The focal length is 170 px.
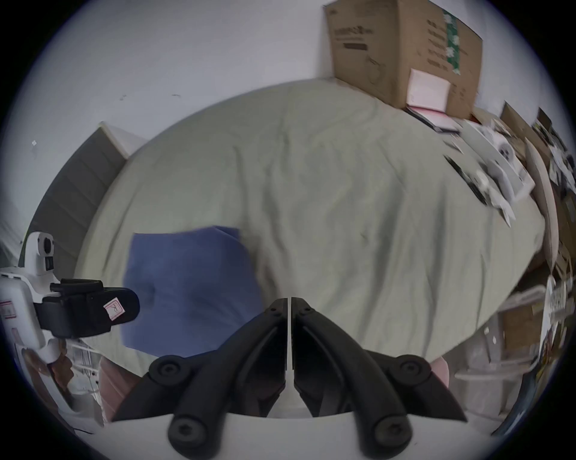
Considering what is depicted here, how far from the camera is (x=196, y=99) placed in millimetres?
710

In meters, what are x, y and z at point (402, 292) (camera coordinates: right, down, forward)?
(0.135, 0.073, 0.162)

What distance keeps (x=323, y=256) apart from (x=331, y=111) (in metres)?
0.436

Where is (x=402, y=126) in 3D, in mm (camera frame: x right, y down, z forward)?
(306, -277, 331)

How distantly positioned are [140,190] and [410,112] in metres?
0.929

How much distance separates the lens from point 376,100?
0.440 meters

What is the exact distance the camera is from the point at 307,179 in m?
0.274

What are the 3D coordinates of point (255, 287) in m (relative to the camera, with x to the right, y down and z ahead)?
(-0.039, 0.069, 0.195)

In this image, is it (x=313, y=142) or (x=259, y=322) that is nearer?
(x=259, y=322)

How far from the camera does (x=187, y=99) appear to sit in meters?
0.688

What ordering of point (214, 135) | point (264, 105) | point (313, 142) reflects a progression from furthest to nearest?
point (264, 105), point (214, 135), point (313, 142)

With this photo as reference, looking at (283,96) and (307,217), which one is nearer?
(307,217)

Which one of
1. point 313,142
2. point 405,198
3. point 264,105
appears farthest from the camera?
point 264,105

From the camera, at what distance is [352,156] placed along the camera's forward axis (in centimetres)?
28.8

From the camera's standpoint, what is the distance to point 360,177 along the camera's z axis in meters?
0.259

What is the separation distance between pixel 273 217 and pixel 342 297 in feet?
0.473

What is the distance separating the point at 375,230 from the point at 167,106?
4.009 ft

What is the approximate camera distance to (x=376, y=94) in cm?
46.5

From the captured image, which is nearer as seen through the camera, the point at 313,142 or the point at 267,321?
the point at 267,321

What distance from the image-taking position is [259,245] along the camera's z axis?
227mm

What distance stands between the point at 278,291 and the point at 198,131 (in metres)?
0.661

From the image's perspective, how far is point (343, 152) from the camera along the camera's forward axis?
0.296m

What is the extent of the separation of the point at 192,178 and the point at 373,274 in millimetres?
408
